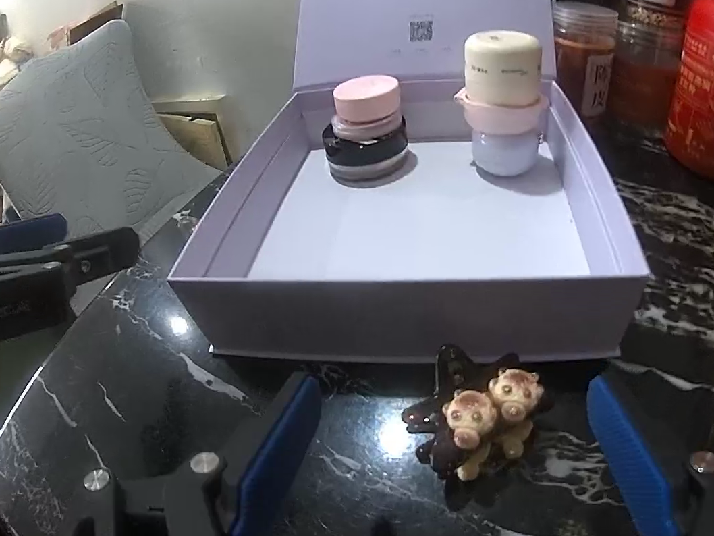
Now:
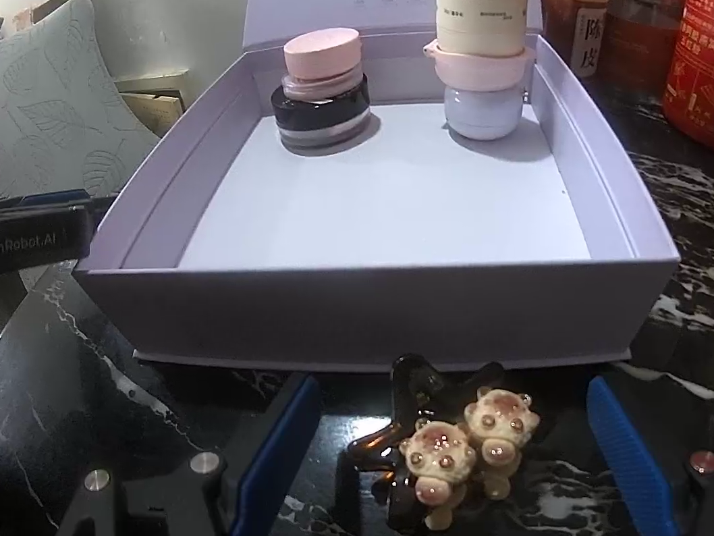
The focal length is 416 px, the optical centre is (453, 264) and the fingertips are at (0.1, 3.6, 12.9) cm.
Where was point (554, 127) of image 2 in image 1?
[565, 164]
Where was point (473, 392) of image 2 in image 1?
[495, 371]
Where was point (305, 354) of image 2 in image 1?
[358, 349]
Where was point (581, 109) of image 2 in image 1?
[585, 150]
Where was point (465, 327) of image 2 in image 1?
[489, 326]
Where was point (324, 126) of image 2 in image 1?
[369, 163]
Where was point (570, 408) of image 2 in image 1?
[571, 393]
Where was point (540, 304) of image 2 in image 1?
[544, 309]
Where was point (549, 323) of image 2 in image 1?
[552, 323]
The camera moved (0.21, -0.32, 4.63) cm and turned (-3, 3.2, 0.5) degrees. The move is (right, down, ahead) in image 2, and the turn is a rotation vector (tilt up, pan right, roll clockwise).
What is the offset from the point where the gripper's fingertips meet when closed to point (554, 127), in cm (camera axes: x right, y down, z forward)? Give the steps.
Same point in image 1: (565, 164)
Lens distortion: too large to triangulate
Estimated depth ≈ 24.0 cm
Right of the camera ≈ 6.2 cm
Down from the camera ≈ -8.4 cm
Offset = (right, down, depth) - fingertips = (6.2, -8.4, 24.0) - (0.1, 3.6, 12.9) = (6.1, -12.0, 11.1) cm
Is that point where the fingertips would close? no
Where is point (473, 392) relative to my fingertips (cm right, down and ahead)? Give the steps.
Same point in image 1: (495, 371)
Lens distortion: small
Without the rotation = (495, 371) rotated by (3, -3.2, -0.5) degrees = (472, 347)
Disparity in y = 347 - 392 = -45 px
Pixels from centre = 347 - 264 = 83 px
Depth = (focal length · move down - pixels from centre · move ahead) / disparity = (416 · (-0.32) - 83 · 4.63) / (-45) = (-133.12 - 384.29) / (-45) = -517.41 / (-45) = 11.5 cm
Right of the camera = (x - centre x) · depth / focal length = (473 - 453) · 11.5 / 416 = 0.6 cm
Down from the camera = (y - centre y) · depth / focal length = (392 - 264) · 11.5 / 416 = 3.5 cm
Offset = (right, down, depth) - fingertips = (0.6, 3.5, 11.5) - (0.1, 3.6, 12.9) = (0.5, -0.1, -1.4) cm
Is that point where the fingertips would close? yes
